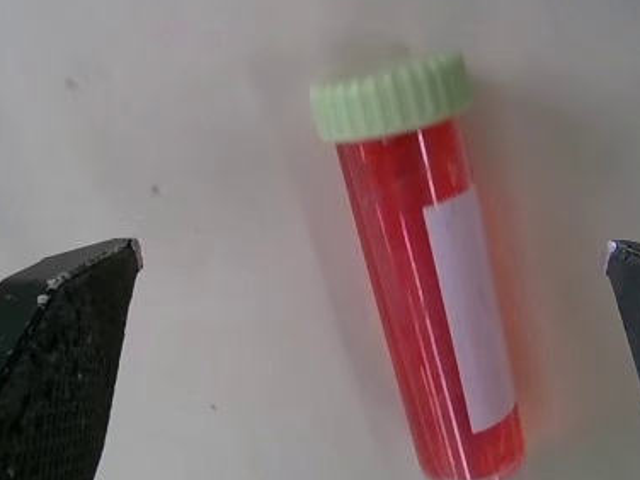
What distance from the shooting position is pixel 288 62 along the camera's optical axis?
0.15 m

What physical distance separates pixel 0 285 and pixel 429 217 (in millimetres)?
88

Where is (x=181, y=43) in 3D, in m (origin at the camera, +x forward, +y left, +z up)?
(0.150, 0.031, 0.045)

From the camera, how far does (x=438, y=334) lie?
0.486 ft

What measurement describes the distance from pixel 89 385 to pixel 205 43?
9.3 centimetres

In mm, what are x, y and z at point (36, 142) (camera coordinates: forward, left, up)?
(155, 66, 23)

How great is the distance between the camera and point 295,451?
181 mm

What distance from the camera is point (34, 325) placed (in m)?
0.07

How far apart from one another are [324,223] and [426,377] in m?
0.04

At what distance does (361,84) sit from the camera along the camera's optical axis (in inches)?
5.29

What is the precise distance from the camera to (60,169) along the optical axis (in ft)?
0.51

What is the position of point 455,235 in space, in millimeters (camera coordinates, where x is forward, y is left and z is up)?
(143, -29, 1)

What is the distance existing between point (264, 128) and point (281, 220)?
2.3cm

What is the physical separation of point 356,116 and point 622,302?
0.06 meters

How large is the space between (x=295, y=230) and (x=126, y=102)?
0.05m

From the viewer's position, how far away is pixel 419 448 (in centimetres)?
16.8

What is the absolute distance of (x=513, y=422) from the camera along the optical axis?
15.9cm

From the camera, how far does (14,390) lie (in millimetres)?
63
